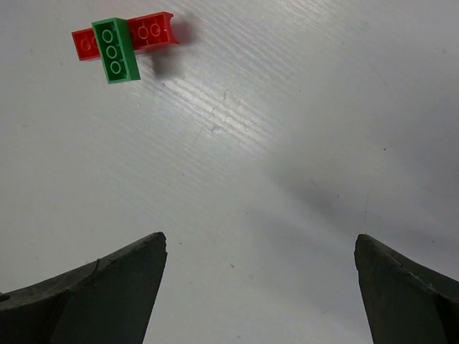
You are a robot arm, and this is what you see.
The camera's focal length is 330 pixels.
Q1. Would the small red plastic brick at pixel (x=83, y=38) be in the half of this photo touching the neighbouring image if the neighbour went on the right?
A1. No

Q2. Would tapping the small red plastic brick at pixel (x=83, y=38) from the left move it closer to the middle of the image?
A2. Yes

